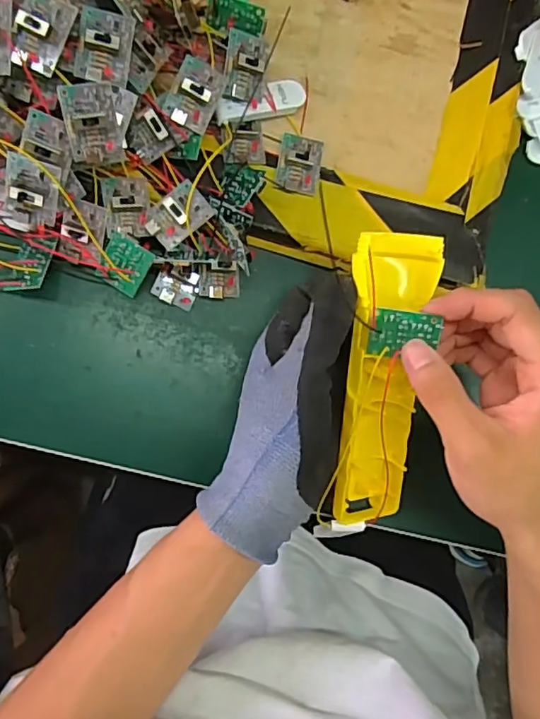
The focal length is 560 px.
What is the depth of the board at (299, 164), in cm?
33.3
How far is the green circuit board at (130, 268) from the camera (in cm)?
31.8
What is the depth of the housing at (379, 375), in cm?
30.1
